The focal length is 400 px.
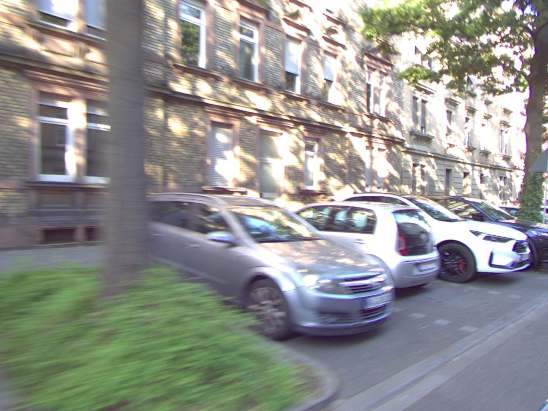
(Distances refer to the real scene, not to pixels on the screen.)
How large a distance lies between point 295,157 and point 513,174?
85.8 ft

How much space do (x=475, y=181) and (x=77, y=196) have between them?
2632 centimetres

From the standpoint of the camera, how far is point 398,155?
20.2 m

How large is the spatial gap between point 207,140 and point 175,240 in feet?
23.6

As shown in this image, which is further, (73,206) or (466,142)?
(466,142)

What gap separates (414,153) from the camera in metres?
21.3

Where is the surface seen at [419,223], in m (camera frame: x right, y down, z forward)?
(2.48, 0.29, 7.05)

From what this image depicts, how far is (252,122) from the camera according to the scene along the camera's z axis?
44.1ft

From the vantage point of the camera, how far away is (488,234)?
7520 millimetres

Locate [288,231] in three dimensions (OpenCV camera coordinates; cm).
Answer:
(18, 33, 512)

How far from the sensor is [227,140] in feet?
42.5

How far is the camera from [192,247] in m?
5.04

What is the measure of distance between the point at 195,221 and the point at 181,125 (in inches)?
268

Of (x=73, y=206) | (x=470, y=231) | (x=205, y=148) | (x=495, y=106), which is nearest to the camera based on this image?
(x=470, y=231)

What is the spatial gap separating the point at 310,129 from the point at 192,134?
5.49 meters

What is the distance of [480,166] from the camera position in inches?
1131

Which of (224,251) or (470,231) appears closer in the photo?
(224,251)

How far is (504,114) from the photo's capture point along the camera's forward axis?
31.6m

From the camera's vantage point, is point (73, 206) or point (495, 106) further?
point (495, 106)

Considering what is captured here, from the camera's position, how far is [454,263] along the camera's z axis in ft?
25.7

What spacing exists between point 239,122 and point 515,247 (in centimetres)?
849

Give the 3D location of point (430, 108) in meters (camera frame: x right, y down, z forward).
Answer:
(8.66, -5.19, 22.84)

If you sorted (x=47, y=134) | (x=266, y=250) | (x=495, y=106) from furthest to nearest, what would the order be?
(x=495, y=106)
(x=47, y=134)
(x=266, y=250)
